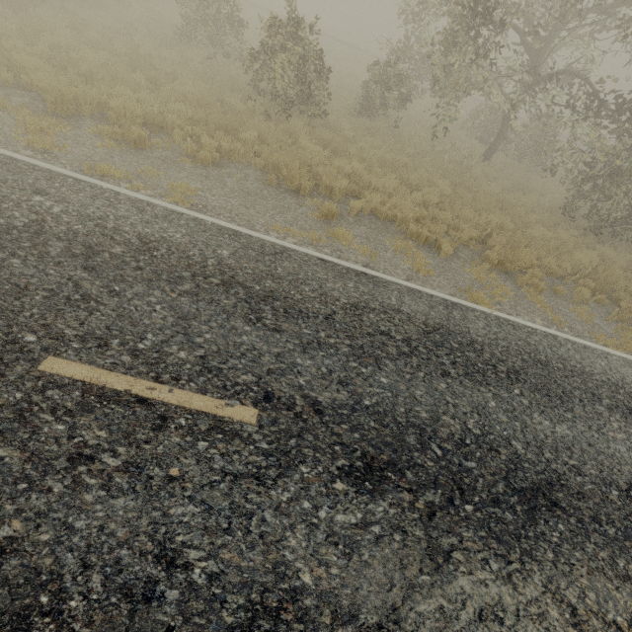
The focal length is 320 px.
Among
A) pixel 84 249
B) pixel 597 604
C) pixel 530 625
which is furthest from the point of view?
pixel 84 249

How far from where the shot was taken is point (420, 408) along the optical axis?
13.9 feet

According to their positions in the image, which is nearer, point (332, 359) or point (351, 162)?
point (332, 359)

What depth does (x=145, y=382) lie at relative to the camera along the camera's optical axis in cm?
338

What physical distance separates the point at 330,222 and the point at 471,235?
4317 mm

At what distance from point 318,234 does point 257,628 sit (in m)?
6.26

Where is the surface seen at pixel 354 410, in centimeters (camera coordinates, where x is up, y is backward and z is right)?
(-117, -391, 47)

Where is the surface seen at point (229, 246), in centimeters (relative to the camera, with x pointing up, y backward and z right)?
(121, -549, -150)

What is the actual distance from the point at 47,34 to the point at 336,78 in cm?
1507

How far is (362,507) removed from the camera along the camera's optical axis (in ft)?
10.5

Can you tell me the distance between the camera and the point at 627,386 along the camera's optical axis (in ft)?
20.2

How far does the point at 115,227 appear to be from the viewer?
493cm

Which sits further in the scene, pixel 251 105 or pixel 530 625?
pixel 251 105

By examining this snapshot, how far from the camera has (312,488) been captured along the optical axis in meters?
3.16

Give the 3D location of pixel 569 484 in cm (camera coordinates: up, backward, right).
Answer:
(-219, -411, 329)

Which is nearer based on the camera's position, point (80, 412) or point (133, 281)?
point (80, 412)

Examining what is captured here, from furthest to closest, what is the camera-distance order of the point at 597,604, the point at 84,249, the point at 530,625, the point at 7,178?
the point at 7,178
the point at 84,249
the point at 597,604
the point at 530,625

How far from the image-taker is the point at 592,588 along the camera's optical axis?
3.32m

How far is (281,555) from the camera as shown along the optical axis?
2.73 meters

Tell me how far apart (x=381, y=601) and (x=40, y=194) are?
22.8ft

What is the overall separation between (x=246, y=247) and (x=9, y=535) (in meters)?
4.47

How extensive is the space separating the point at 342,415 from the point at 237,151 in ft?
24.5

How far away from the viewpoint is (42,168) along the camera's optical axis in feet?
18.0
